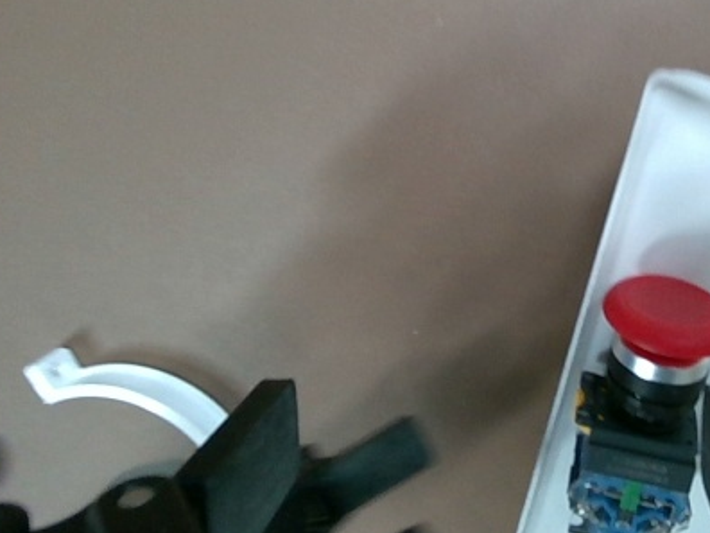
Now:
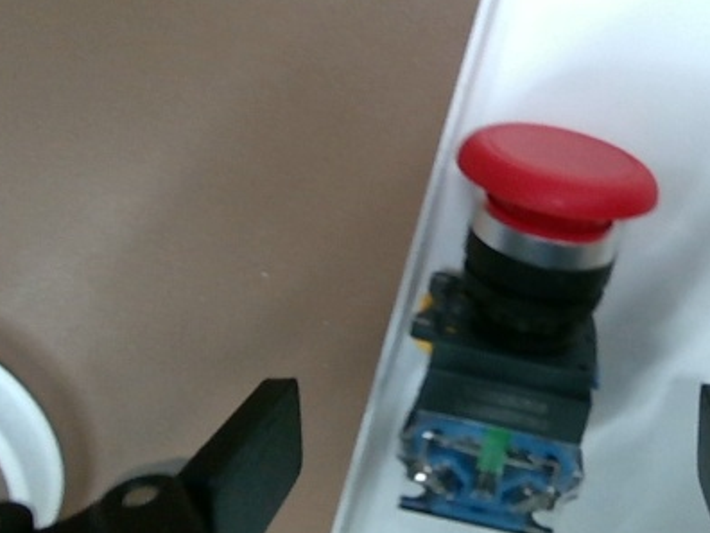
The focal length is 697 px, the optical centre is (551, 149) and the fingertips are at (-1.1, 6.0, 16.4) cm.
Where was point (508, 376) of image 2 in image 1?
[640, 449]
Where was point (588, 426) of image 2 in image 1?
[694, 481]
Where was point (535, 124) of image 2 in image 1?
[650, 276]
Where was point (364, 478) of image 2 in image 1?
[535, 509]
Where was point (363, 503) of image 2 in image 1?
[531, 526]
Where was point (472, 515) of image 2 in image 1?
out of view
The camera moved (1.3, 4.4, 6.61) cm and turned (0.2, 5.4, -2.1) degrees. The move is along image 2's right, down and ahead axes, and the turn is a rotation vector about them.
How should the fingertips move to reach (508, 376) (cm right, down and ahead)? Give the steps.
Same point in image 1: (640, 449)
Lens distortion: small
Corrected for the turn = (640, 449) rotated by (-0.2, -5.4, 2.1) degrees = (563, 452)
Shift in y = 452 - 376 = 76 px
Pixels from centre = 452 - 149 = 303 px
Depth = (focal length * move down - pixels from centre * move ahead) / shift = (697 * 4.4 - 303 * 6.61) / 76 = (3066.8 - 2002.83) / 76 = 1063.97 / 76 = 14.0 cm
Right of the camera = (x - centre x) * depth / focal length = (508 - 551) * 14.0 / 697 = -0.9 cm
Down from the camera = (y - centre y) * depth / focal length = (376 - 149) * 14.0 / 697 = 4.6 cm
From the fingertips = (right, down, depth) - fingertips = (-0.9, 4.6, 14.0) - (-1.1, 6.0, 16.4) = (0.2, -1.4, -2.4) cm
Between the fingers? maybe
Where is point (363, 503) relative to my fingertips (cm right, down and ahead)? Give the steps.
Same point in image 1: (531, 526)
Lens distortion: small
Corrected for the turn = (531, 526) rotated by (-0.2, -5.4, 2.1) degrees = (451, 530)
Shift in x = 451 - 363 = 88 px
Pixels from centre = 451 - 551 = -100 px
Depth = (focal length * move right - pixels from centre * move ahead) / shift = (697 * 1.3 - (-100) * 6.61) / 88 = (906.1 - (-661)) / 88 = 1567.1 / 88 = 17.8 cm
Right of the camera = (x - centre x) * depth / focal length = (363 - 551) * 17.8 / 697 = -4.8 cm
Down from the camera = (y - centre y) * depth / focal length = (503 - 149) * 17.8 / 697 = 9.0 cm
From the fingertips = (right, down, depth) - fingertips = (-4.8, 9.0, 17.8) - (-1.1, 6.0, 16.4) = (-3.7, 3.0, 1.4) cm
Between the fingers? no
